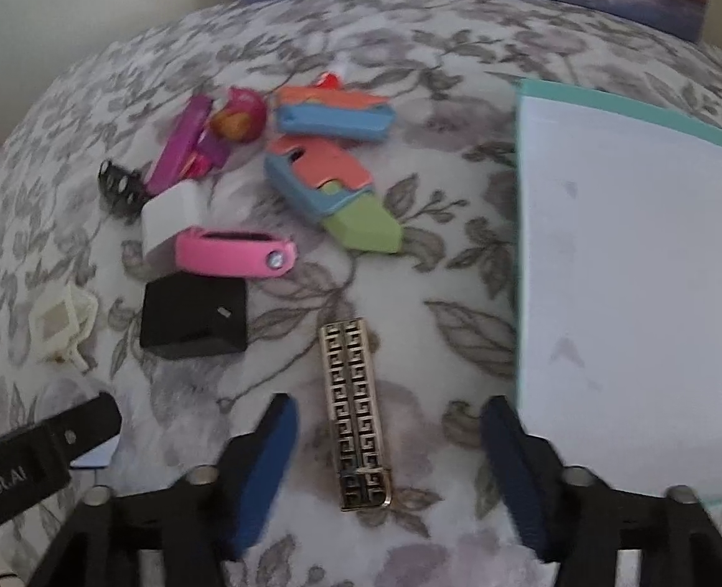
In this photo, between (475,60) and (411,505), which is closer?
(411,505)

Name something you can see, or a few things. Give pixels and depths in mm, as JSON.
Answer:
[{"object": "teal-rimmed white tray", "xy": [523, 235], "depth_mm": 148}, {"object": "gold patterned bar", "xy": [356, 409], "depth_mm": 147}]

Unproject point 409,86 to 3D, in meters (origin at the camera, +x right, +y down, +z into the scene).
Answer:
(0.033, -0.150, 0.246)

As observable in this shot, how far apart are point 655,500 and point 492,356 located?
10.5 centimetres

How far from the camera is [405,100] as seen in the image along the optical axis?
9.43 inches

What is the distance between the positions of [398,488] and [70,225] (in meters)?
0.325

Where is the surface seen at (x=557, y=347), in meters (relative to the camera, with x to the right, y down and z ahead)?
(0.088, 0.024, 0.154)

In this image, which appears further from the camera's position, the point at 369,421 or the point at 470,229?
the point at 470,229

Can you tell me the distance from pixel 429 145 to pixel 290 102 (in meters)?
0.087

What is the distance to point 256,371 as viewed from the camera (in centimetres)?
17.7

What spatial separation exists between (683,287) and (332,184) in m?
0.198

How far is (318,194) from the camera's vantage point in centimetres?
19.2

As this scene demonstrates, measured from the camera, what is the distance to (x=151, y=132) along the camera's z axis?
0.275 meters

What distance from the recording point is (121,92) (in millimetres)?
352

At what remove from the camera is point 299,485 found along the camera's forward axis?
0.151 meters

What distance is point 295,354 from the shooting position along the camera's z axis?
177 mm

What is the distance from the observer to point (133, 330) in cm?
20.0
